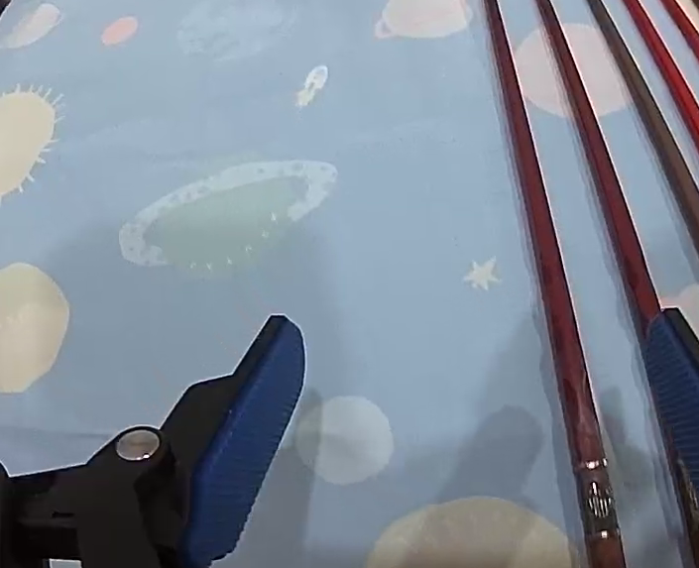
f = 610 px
> Give me the depth of the point at <512, 12>. (Unit: meters) Leave out the unit.
0.215
> What's the camera's distance to the point at <561, 530> (meters)? Leave out the unit.
0.134
> The point at <561, 530> to the point at <640, 435>, how far (meters)? Leave out the unit.
0.031
> Camera-to-point at <462, 544> range (meters)? Leave out the unit.
0.138
> What's the z-distance of the point at <589, 523> from the camera (meters)? Leave out the unit.
0.132
> Give me the range from the camera to the point at <532, 8>. (Unit: meters) Leave out the unit.
0.215
> Is the point at <58, 0> at less than 0.7 m from the camera?
yes
> The point at <532, 8> is how far from the point at <462, 544> (meters)? Leave out the unit.
0.194
